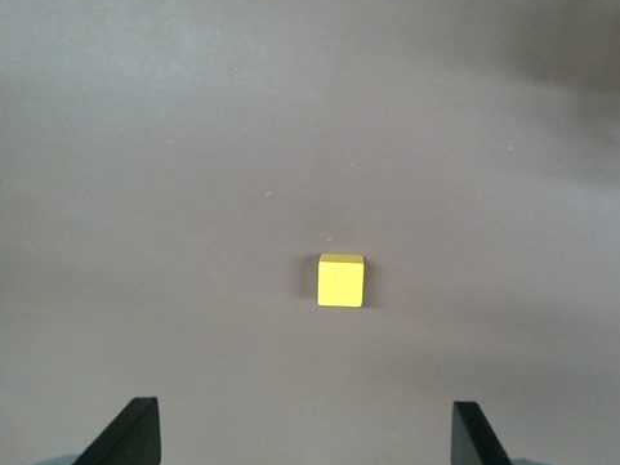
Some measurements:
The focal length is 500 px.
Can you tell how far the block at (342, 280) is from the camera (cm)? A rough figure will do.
about 55 cm
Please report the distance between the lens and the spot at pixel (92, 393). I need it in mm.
about 661 mm
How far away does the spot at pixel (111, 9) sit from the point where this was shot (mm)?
about 578 mm
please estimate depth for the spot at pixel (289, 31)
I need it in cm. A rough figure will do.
about 56 cm
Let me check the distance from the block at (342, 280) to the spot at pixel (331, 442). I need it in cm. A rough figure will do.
about 24 cm
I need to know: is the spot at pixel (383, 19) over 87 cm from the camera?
no
